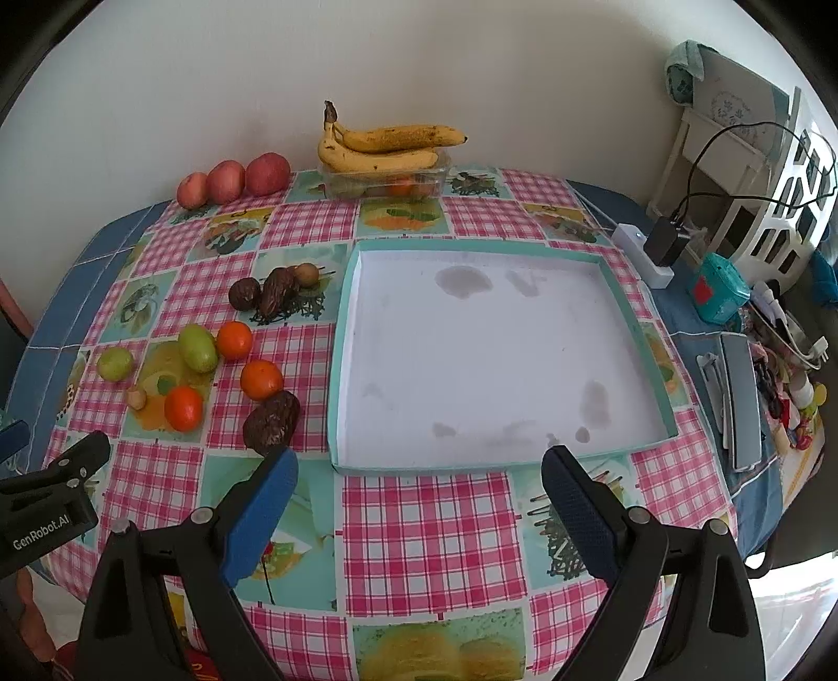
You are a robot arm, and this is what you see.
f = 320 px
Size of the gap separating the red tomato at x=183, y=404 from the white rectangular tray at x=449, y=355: 4.6in
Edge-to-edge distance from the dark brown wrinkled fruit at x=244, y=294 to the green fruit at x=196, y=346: 1.8in
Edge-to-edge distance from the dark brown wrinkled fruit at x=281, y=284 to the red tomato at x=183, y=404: 3.8in
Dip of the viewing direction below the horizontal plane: 54°
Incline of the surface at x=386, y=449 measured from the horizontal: 1°
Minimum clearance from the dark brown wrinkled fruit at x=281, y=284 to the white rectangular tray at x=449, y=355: 2.2in
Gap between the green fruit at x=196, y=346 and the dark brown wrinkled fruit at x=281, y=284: 2.1in
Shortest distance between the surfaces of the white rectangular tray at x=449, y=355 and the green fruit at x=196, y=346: 4.6in
